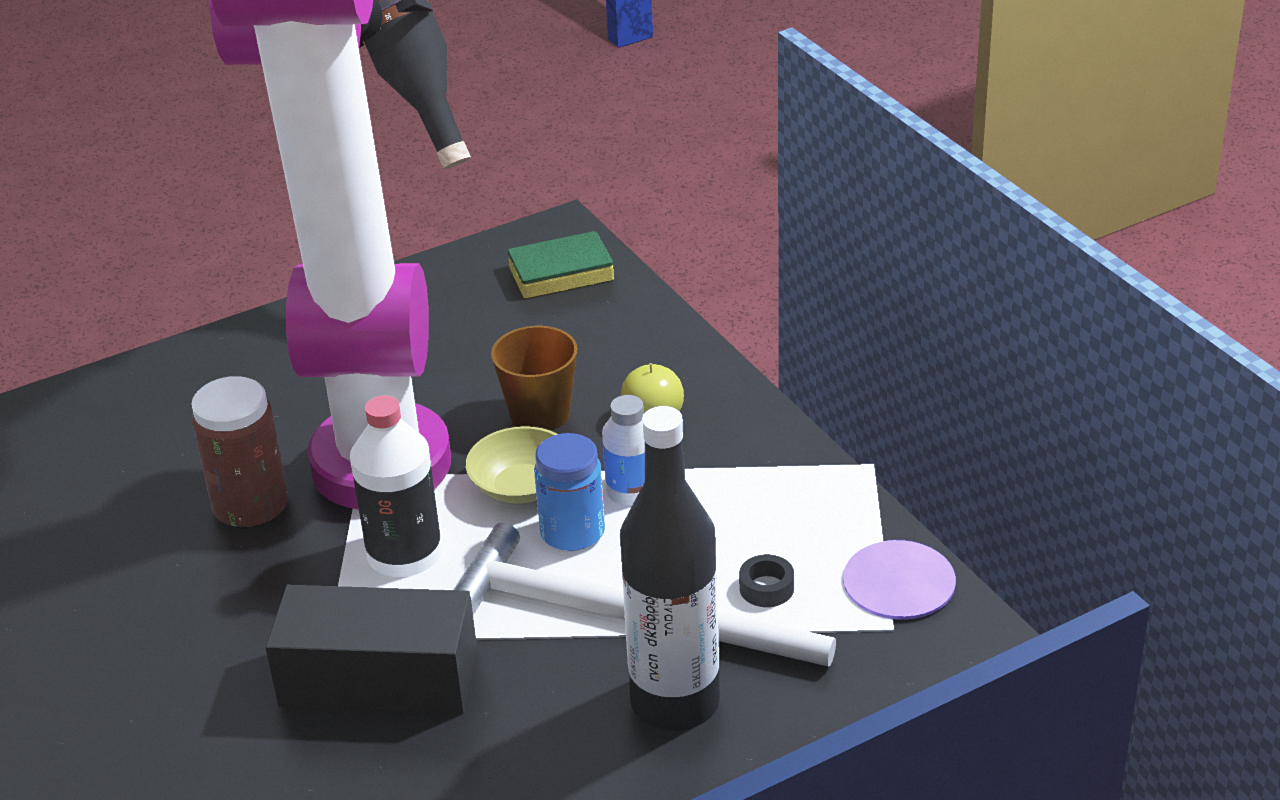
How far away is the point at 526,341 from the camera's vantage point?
2024mm

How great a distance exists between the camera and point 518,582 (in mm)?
1807

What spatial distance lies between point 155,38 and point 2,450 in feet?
8.62

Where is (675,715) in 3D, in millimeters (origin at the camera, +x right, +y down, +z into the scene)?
(29, 261, 1679)

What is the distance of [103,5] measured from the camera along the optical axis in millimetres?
4616

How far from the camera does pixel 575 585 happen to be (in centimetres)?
179.4

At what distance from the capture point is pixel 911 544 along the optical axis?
6.069 ft

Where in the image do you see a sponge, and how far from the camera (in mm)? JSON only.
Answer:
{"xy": [560, 264], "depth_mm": 2201}

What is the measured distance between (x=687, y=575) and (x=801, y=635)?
0.618 ft

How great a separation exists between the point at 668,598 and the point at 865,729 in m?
0.19

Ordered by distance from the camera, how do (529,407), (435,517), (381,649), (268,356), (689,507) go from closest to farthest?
(689,507) → (381,649) → (435,517) → (529,407) → (268,356)

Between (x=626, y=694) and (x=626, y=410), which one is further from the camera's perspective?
(x=626, y=410)

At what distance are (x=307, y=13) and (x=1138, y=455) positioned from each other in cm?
95.1

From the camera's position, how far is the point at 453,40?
4410 millimetres

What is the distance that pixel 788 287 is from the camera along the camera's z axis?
258.6 centimetres

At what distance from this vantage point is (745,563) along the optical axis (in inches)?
71.53

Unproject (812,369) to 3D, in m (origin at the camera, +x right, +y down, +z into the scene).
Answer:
(0.221, -0.039, 2.605)

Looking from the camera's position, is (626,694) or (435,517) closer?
(626,694)
